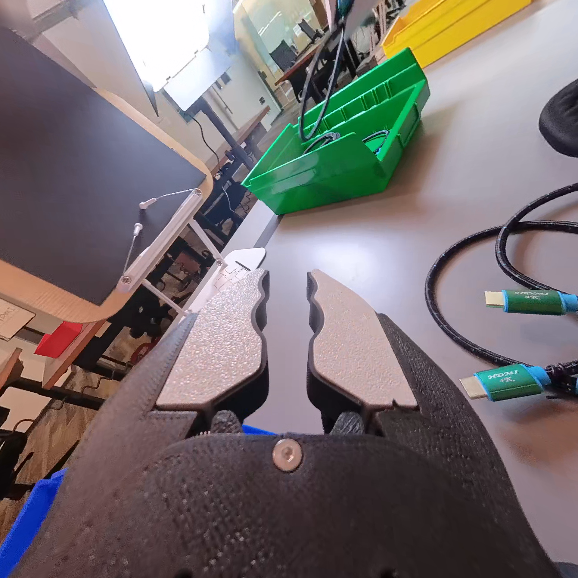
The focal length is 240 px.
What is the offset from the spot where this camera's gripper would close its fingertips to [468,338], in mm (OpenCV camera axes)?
(140, 48, 44)

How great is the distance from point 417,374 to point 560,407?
0.477 ft

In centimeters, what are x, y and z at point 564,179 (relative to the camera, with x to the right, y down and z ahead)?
(24.4, -9.7, 21.5)

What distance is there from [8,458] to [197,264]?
5.878 ft

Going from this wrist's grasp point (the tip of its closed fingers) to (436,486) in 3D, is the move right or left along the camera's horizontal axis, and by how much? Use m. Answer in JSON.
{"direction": "right", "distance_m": 0.028}

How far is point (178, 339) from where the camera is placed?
0.082m

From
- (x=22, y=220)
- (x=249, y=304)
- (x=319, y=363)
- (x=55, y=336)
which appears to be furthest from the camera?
(x=55, y=336)

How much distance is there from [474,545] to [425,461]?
1.2 centimetres

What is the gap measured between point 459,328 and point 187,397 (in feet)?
0.695

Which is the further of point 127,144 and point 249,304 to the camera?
point 127,144

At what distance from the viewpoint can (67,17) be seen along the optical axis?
324.4cm

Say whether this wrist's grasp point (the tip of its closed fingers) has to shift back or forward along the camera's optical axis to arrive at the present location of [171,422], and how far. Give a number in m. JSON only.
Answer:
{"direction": "back", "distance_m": 0.085}

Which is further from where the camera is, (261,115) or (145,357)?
(261,115)

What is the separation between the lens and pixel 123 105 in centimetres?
40.8

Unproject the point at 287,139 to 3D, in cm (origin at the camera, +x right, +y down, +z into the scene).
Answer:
(-0.4, -35.1, 56.8)

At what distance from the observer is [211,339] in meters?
0.083

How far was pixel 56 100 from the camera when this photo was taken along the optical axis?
35.6 cm

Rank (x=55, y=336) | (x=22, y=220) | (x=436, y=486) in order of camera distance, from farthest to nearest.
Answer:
(x=55, y=336), (x=22, y=220), (x=436, y=486)

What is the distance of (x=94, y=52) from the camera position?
3.419 m

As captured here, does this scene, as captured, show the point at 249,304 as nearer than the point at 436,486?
No

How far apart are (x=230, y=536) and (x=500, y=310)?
0.750 ft

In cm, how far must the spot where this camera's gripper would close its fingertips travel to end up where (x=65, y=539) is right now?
12.1

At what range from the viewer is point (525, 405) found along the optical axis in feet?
0.492

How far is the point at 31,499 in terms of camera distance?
256mm

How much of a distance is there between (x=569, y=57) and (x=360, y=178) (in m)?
0.271

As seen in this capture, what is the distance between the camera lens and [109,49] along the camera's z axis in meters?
3.486

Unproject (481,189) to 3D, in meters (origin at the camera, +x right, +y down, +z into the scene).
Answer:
(0.208, -0.108, 0.263)
